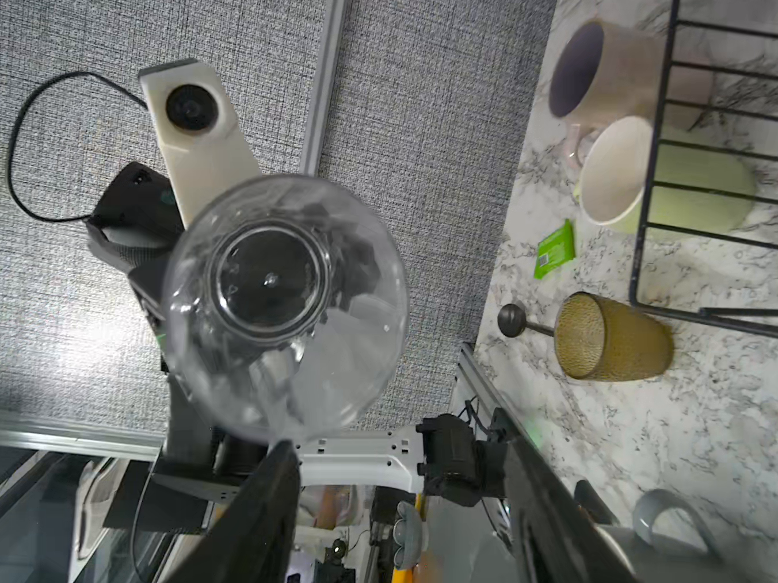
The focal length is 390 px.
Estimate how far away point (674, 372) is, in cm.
33.8
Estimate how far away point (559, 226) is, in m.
0.556
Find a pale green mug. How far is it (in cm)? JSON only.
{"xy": [616, 165], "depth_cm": 34.3}
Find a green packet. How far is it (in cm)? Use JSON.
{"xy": [558, 245], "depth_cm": 52.6}
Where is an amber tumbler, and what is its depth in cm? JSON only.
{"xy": [611, 343], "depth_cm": 31.7}
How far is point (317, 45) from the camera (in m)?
0.712
